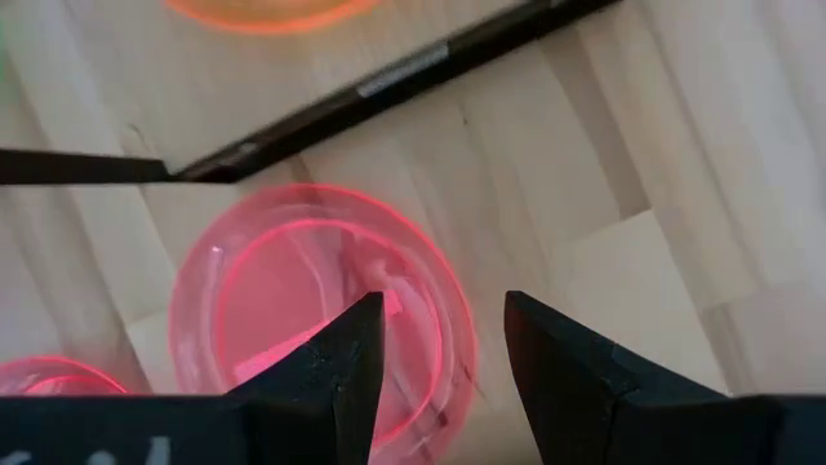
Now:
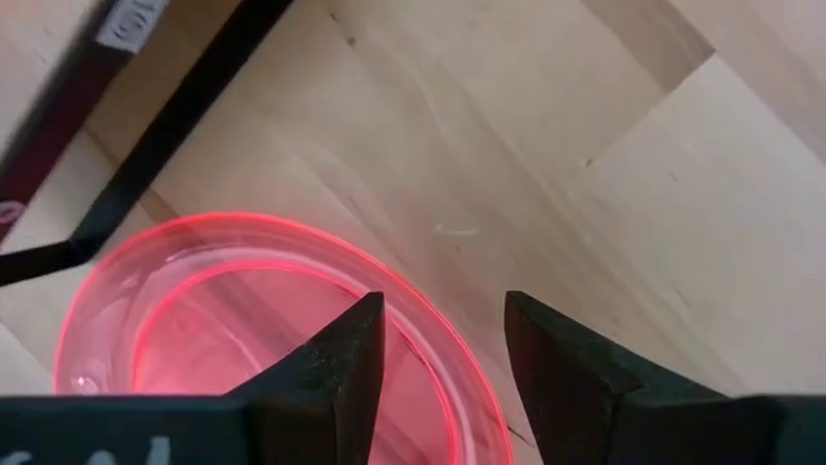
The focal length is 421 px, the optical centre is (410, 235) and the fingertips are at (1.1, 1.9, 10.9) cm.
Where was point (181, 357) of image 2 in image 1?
[274, 273]
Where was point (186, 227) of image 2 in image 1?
[314, 190]
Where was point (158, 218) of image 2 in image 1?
[298, 178]
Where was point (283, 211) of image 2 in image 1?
[386, 200]
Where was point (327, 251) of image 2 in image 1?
[403, 231]
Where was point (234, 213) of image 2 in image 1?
[353, 192]
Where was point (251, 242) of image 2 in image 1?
[356, 212]
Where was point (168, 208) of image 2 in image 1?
[308, 174]
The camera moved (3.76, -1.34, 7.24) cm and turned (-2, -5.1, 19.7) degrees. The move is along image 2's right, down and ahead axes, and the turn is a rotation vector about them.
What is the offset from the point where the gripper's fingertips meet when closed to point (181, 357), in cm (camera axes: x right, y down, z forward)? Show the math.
In image 1: (274, 273)
Lens distortion: small
Corrected for the turn = (274, 273) rotated by (2, 5.1, -19.7) degrees = (332, 294)
Parallax in x = 332 − 181 = 151 px
Pixels from centre = 332 − 410 = -78 px
Depth = (focal length × move right − pixels from centre × move ahead) ÷ parallax = (421 × 3.76 − (-78) × 7.24) ÷ 151 = (1582.96 − (-564.72)) ÷ 151 = 2147.68 ÷ 151 = 14.2 cm
Right of the camera = (x − centre x) × depth ÷ focal length = (181 − 410) × 14.2 ÷ 421 = -7.7 cm
Down from the camera = (y − centre y) × depth ÷ focal length = (357 − 235) × 14.2 ÷ 421 = 4.1 cm
Offset = (right, down, depth) − fingertips = (-7.7, 4.1, 14.2) − (1.1, 1.9, 10.9) = (-8.8, 2.2, 3.3) cm
Would closing now pinch that exact spot? no
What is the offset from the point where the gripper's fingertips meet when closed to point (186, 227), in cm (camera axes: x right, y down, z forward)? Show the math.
In image 1: (314, 190)
Lens distortion: small
Corrected for the turn = (314, 190) rotated by (2, 5.1, -19.7) degrees = (340, 205)
Parallax in x = 340 − 186 = 154 px
Pixels from centre = 340 − 410 = -70 px
Depth = (focal length × move right − pixels from centre × move ahead) ÷ parallax = (421 × 3.76 − (-70) × 7.24) ÷ 154 = (1582.96 − (-506.8)) ÷ 154 = 2089.76 ÷ 154 = 13.6 cm
Right of the camera = (x − centre x) × depth ÷ focal length = (186 − 410) × 13.6 ÷ 421 = -7.2 cm
Down from the camera = (y − centre y) × depth ÷ focal length = (227 − 235) × 13.6 ÷ 421 = -0.3 cm
Offset = (right, down, depth) − fingertips = (-7.2, -0.3, 13.6) − (1.1, 1.9, 10.9) = (-8.3, -2.2, 2.7) cm
Would closing now pinch that exact spot? no
